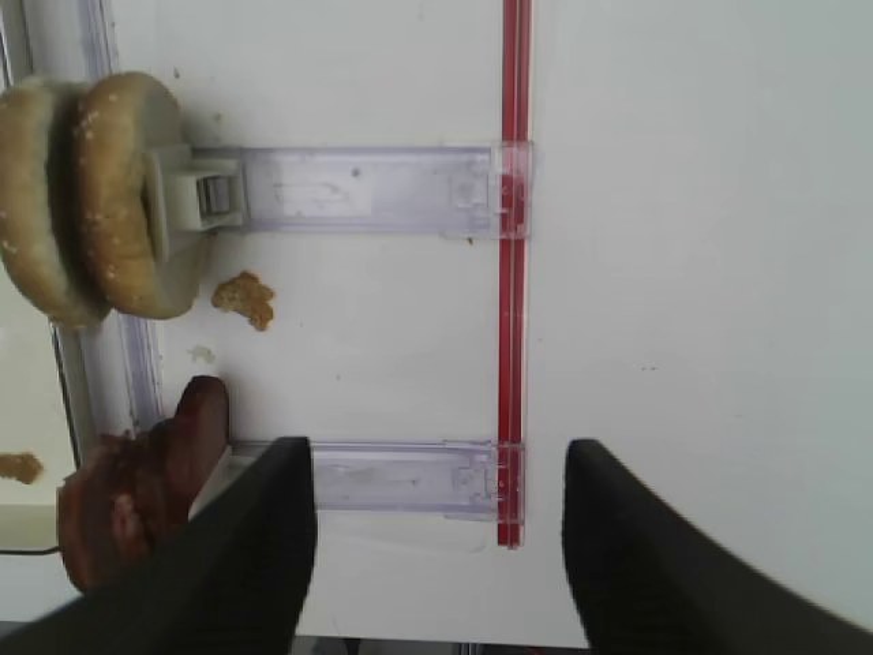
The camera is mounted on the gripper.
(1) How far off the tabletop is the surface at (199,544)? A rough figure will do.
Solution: around 201 millimeters
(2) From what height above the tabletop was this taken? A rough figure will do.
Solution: around 270 millimeters
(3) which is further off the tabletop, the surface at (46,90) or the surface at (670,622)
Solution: the surface at (670,622)
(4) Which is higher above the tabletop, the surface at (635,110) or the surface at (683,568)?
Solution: the surface at (683,568)
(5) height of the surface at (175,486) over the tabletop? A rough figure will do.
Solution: around 52 millimeters
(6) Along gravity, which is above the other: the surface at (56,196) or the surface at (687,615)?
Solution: the surface at (687,615)
